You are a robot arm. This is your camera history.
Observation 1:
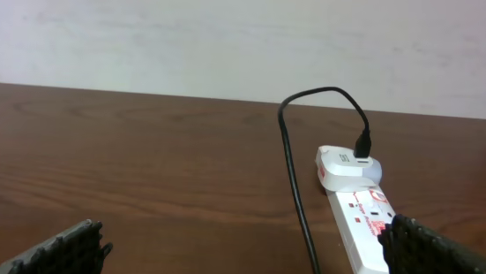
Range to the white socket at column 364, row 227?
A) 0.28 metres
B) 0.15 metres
A) 0.28 metres
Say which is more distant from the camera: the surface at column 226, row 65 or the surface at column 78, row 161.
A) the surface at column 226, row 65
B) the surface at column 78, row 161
A) the surface at column 226, row 65
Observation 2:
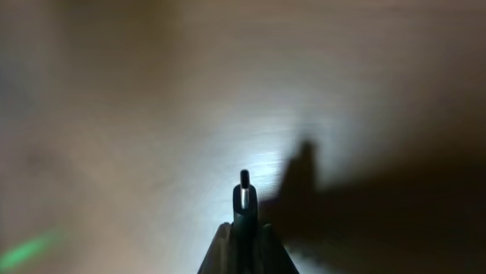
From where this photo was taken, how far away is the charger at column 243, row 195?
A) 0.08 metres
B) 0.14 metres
A) 0.08 metres
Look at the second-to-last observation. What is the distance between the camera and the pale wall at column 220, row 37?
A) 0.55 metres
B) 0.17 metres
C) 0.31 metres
A) 0.55 metres
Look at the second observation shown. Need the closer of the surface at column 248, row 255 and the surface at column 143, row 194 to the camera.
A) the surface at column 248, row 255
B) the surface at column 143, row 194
A) the surface at column 248, row 255
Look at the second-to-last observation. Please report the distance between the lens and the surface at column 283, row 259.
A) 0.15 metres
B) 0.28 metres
B) 0.28 metres
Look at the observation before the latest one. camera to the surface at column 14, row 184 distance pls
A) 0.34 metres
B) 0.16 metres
A) 0.34 metres
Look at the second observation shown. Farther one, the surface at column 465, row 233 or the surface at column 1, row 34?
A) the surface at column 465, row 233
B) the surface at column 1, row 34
B) the surface at column 1, row 34
